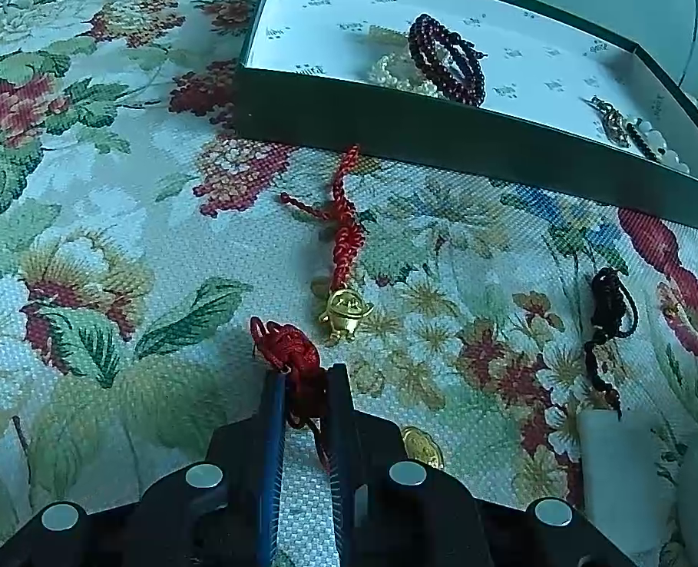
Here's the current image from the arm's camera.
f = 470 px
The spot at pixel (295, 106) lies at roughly 7.1 in from the camera.
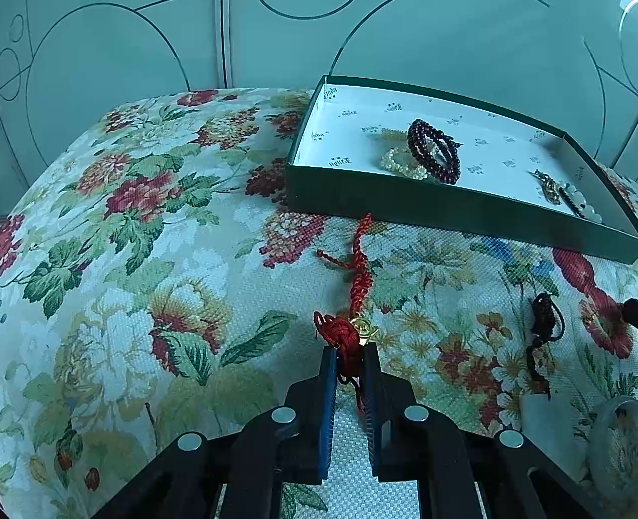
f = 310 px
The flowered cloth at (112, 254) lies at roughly 7.0 in from the camera.
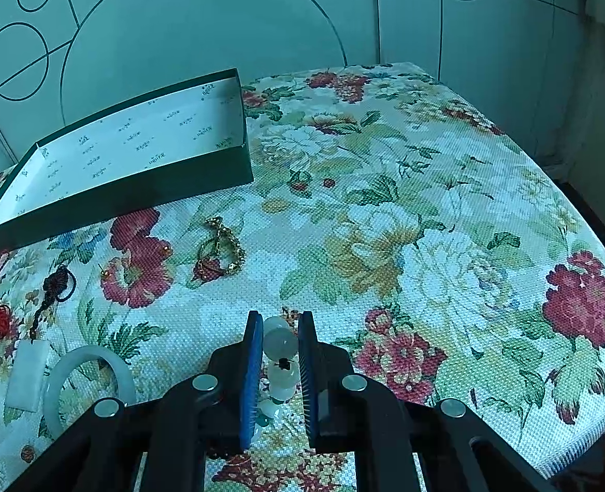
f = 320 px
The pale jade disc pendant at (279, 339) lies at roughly 4.8 in from the camera.
